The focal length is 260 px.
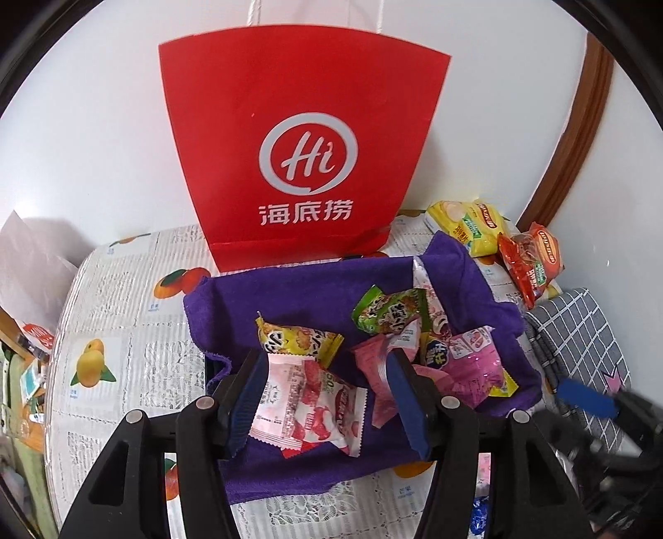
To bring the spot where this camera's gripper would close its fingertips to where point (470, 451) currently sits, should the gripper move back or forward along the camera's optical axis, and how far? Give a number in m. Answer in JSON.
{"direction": "back", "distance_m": 0.080}

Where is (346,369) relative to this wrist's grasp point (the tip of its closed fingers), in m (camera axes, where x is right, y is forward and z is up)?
(0.019, 0.111, -0.044)

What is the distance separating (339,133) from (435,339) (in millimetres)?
207

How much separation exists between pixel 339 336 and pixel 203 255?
221 mm

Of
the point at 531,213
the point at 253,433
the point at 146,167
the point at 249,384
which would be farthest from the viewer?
the point at 531,213

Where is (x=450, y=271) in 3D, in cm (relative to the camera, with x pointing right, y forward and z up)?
(16.2, 30.7, 2.3)

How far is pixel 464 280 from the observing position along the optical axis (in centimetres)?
29.8

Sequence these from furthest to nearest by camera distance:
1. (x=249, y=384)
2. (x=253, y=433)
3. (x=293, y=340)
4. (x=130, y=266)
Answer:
1. (x=130, y=266)
2. (x=293, y=340)
3. (x=253, y=433)
4. (x=249, y=384)

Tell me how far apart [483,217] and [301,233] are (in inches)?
12.33

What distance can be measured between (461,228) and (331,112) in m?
0.267

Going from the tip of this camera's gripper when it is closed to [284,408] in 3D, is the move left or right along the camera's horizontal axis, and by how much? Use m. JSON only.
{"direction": "left", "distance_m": 0.030}

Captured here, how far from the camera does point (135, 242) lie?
1.062 ft

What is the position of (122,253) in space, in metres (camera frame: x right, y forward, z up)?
(-0.331, 0.308, 0.057)

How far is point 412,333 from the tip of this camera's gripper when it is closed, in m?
0.105

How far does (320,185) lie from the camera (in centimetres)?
22.5

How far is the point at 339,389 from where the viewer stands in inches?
7.85

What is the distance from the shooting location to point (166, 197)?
12.13 inches

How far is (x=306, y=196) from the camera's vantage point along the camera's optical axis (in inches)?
9.21

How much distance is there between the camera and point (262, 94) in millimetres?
140

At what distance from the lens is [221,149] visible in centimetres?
17.1

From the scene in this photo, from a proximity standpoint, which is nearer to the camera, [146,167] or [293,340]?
[293,340]

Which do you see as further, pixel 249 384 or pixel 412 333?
pixel 412 333

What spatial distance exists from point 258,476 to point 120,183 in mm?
406

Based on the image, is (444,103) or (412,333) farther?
(444,103)

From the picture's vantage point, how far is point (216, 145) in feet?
0.547

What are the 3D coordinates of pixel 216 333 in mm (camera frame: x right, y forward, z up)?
(-105, 222, -43)

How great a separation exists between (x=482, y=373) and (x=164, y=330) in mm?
333
